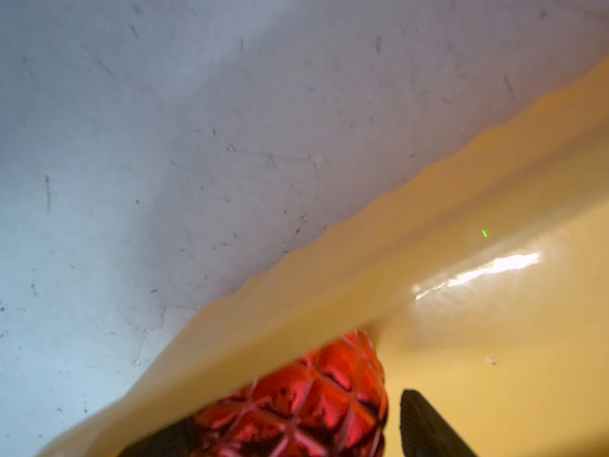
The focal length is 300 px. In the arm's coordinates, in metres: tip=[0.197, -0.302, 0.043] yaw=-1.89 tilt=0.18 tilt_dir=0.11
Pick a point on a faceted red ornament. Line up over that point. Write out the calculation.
Faceted red ornament: at (296, 418)
Spot straight below the gripper: (301, 407)
Error right in the picture ≈ 0.000 m
Error up in the picture ≈ 0.014 m (as if seen from straight overhead; perspective puts the point's pixel below the landing spot)
Picture right, in the arm's axes = (cos(yaw), sin(yaw)) = (cos(-1.89), sin(-1.89)) = (-0.314, -0.949)
Picture up, in the arm's axes = (-sin(yaw), cos(yaw)) = (0.949, -0.314)
Move = error right · picture right + error up · picture up = 0.000 · (-0.314, -0.949) + 0.014 · (0.949, -0.314) = (0.013, -0.004) m
Goal = tip + move = (0.197, -0.302) + (0.013, -0.004) = (0.210, -0.306) m
Length of the move = √(0.013² + (-0.004)²) = 0.014 m
Lined up before the move (within 0.02 m)? 0.014 < 0.02, so yes
